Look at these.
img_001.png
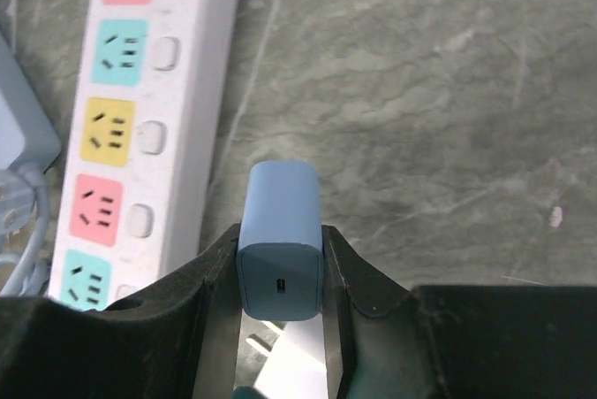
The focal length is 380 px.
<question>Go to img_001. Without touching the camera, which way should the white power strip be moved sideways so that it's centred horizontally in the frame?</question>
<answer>Right.</answer>
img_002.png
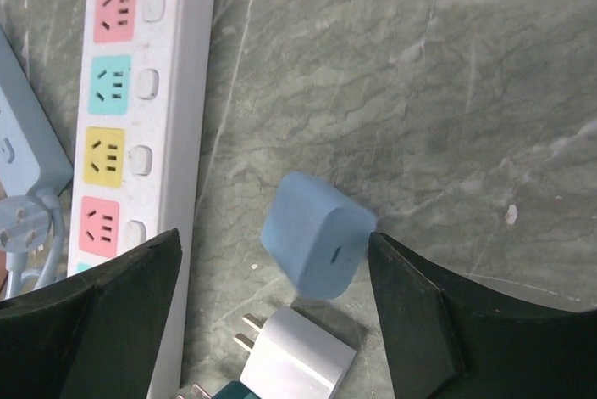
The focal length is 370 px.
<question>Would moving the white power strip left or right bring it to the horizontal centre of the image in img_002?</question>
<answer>Right.</answer>
